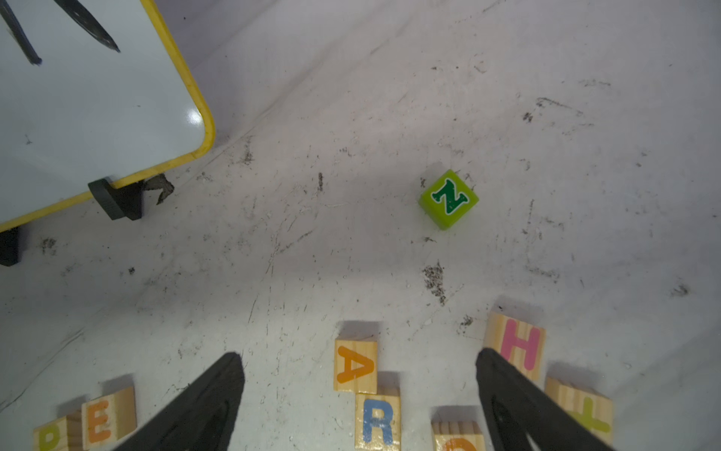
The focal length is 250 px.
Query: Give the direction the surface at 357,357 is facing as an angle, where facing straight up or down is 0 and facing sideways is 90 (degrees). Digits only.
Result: 1
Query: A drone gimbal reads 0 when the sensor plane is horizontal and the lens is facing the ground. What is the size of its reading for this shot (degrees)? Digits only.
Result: 13
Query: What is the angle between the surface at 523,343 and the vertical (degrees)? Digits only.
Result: 89
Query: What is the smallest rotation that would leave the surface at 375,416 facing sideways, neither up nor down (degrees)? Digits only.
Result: 89
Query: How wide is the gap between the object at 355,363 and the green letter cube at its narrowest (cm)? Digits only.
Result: 8.7
